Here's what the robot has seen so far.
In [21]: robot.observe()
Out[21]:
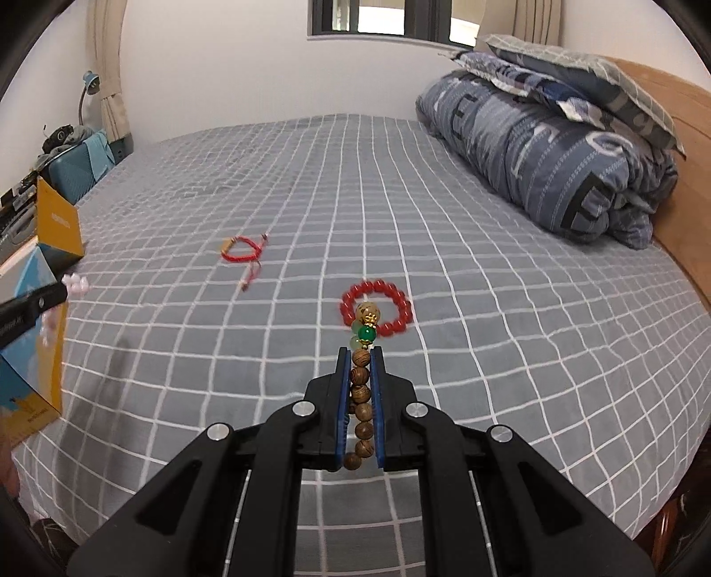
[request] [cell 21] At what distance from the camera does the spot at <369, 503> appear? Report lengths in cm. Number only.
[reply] 14.5
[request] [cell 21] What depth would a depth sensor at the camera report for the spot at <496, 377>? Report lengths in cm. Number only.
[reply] 22.1
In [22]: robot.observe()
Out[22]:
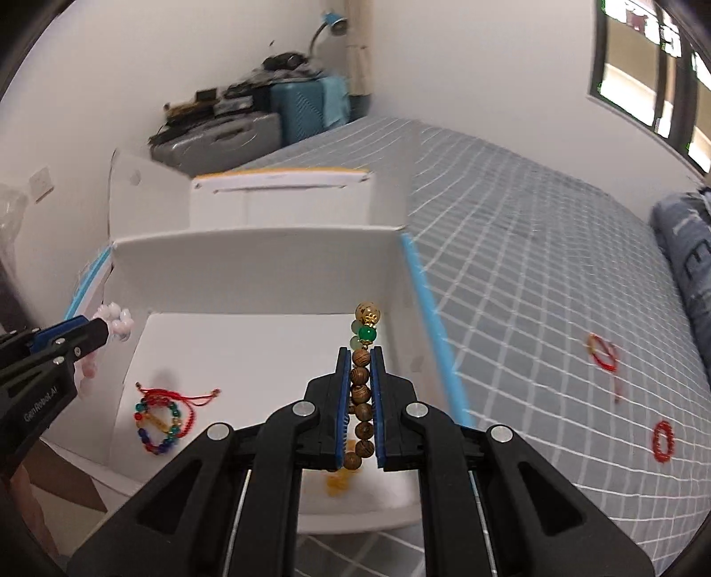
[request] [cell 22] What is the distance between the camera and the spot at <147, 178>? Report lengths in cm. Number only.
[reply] 27.4
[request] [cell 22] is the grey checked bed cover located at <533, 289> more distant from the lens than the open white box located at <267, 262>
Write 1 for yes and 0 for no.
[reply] 1
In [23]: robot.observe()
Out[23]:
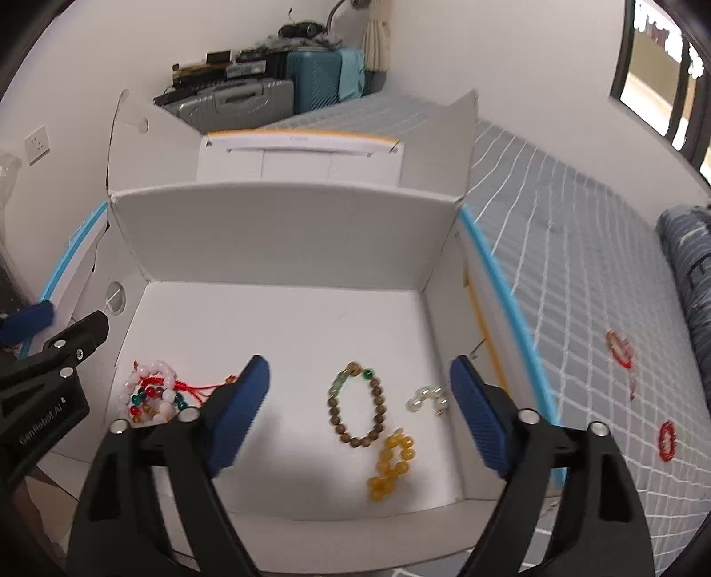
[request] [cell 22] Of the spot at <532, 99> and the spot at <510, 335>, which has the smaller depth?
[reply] spot at <510, 335>
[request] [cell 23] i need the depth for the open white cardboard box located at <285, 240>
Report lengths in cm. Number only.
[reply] 23.5
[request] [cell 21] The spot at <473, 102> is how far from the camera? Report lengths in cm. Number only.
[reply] 58.7
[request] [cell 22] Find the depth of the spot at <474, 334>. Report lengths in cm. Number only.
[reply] 31.9
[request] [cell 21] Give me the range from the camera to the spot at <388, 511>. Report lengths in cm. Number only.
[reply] 14.0
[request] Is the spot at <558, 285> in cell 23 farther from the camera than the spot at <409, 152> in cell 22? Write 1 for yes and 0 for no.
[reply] 0
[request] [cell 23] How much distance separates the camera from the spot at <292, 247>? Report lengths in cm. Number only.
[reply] 24.3
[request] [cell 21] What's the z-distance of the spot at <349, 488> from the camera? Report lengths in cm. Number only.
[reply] 15.4
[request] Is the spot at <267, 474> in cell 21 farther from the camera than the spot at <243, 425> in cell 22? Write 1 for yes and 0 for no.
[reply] 0
